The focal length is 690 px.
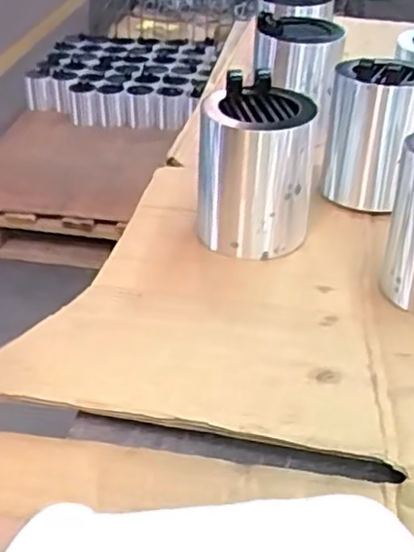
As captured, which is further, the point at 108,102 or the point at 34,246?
the point at 108,102

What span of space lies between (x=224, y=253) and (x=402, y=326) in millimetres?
154

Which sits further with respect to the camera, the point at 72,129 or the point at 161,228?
the point at 72,129

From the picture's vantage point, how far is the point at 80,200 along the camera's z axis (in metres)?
1.861

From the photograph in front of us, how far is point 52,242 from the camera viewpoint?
1837 millimetres

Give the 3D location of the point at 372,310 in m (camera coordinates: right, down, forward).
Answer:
(0.116, 0.024, 0.487)

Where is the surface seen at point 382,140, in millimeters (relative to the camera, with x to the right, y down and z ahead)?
(149, -115, 590)

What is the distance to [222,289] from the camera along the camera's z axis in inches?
19.76

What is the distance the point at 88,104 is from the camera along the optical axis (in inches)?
87.12

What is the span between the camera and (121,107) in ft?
7.192

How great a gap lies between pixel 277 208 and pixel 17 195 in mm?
1540

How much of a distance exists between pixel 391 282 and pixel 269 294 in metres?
0.086

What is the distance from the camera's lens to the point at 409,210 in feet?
1.527

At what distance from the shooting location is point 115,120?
7.217ft

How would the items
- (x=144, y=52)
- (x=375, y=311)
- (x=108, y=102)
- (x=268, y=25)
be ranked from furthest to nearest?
(x=144, y=52), (x=108, y=102), (x=268, y=25), (x=375, y=311)

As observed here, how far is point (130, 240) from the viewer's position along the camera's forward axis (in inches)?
22.35

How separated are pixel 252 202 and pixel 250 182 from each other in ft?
0.051

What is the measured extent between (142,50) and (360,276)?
7.173ft

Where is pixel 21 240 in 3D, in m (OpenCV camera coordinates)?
(-0.499, -0.095, 1.852)

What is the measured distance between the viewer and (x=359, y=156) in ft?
1.977

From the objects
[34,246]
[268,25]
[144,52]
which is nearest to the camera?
[268,25]

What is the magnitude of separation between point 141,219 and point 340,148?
0.609 feet

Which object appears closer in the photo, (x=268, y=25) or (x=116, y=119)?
(x=268, y=25)
